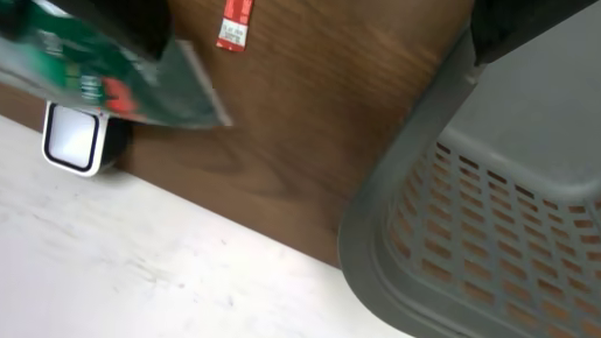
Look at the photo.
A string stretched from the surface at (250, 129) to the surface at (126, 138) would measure 19.9 cm.
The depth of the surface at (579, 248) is 35.2 cm.
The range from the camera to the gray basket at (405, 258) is 25.1 cm.
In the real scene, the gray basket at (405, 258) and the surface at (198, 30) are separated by 37.9 cm, point to point.
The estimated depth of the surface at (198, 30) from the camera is 47.9 cm.
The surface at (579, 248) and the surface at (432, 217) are 17.7 cm apart.
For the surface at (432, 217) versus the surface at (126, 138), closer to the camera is the surface at (432, 217).
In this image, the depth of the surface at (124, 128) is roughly 56.0 cm.
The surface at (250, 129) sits 52.8 cm from the camera.
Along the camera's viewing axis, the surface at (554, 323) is 26.5 cm out.
